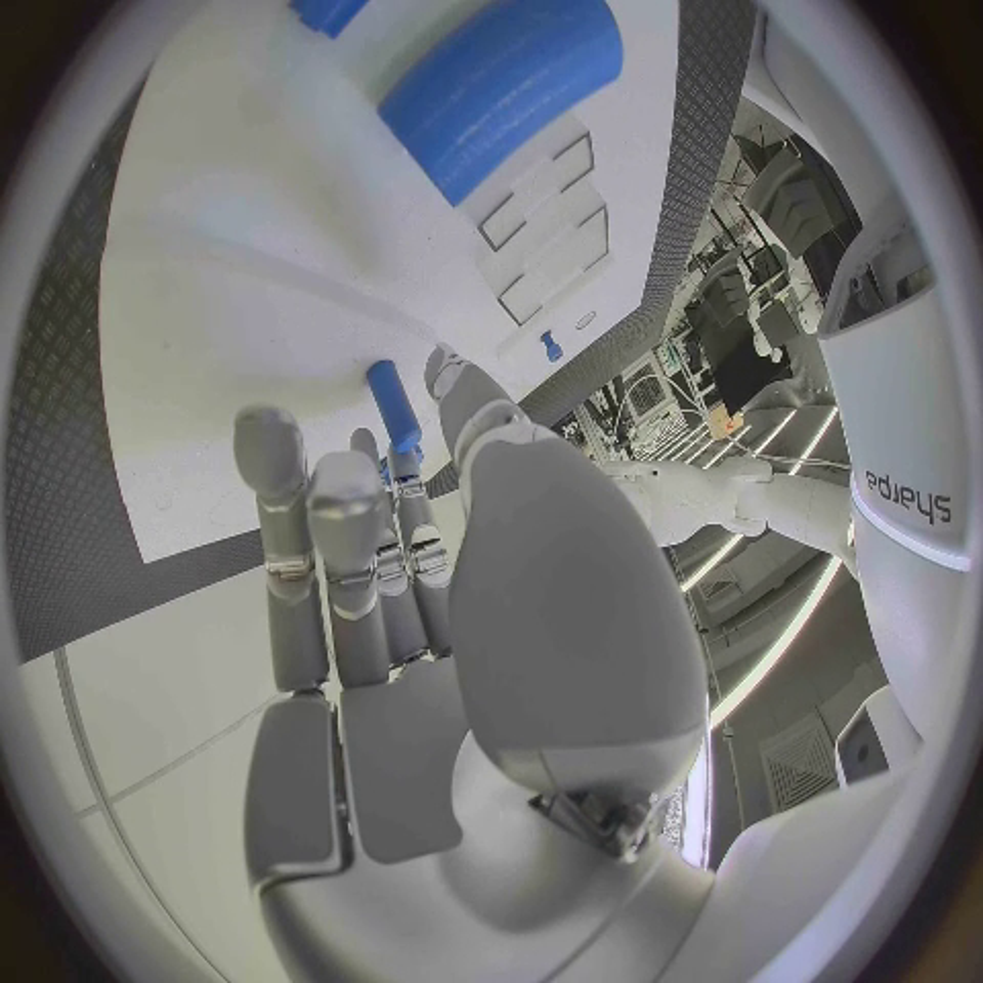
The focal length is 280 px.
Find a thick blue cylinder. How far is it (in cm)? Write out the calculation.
Location: (404, 431)
Edge pixels: (376, 362), (411, 450)
Size in pixels = sqrt((411 - 376)^2 + (450 - 362)^2) = 95 px
Real size ≈ 4.3 cm
Depth = focal length * real size / size in pixels = 280 * 4.3 / 95 = 12.7 cm
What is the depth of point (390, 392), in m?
0.131
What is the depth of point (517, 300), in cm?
14.9
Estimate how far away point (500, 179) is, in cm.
8.3
